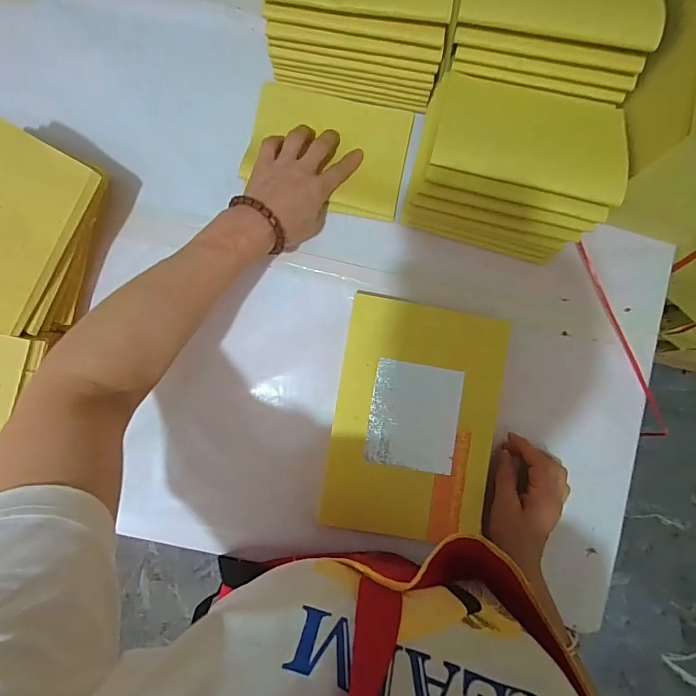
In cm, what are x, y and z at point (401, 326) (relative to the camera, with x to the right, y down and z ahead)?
(5.4, -2.2, 42.6)

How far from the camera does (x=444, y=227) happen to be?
43.3 cm

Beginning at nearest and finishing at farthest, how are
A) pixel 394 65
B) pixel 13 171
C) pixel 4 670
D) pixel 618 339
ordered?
pixel 4 670 → pixel 13 171 → pixel 394 65 → pixel 618 339

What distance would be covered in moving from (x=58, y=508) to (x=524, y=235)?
432 millimetres

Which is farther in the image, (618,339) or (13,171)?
(618,339)

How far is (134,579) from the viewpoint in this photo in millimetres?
1284

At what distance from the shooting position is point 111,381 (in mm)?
277

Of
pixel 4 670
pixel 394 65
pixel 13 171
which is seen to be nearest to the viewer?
pixel 4 670

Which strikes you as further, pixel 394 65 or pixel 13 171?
pixel 394 65

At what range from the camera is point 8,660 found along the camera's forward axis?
0.483ft

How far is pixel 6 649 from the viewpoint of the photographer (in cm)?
15.0

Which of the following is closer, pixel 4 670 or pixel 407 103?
pixel 4 670

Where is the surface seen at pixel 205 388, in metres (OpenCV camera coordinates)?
(-0.148, 0.043, 0.442)

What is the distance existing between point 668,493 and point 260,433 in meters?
1.588

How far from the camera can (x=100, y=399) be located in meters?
0.269

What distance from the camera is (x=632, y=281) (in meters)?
0.452

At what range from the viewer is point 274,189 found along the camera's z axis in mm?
385

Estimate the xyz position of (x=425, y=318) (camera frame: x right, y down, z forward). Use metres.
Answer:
(0.079, -0.030, 0.427)

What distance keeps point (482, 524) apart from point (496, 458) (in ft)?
0.218

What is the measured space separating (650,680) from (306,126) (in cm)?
189.1

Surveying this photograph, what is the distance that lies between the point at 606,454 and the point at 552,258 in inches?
8.63

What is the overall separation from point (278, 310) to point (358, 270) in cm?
9.9

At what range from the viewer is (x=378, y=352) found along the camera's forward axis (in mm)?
425
